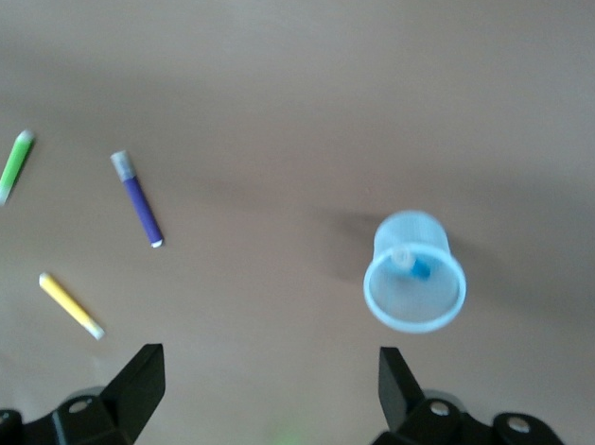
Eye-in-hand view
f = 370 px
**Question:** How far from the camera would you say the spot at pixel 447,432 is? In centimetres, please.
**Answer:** 9.5 centimetres.

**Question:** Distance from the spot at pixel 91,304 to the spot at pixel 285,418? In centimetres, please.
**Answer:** 36.0 centimetres.

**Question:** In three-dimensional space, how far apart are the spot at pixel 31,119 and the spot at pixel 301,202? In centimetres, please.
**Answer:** 38.3 centimetres.

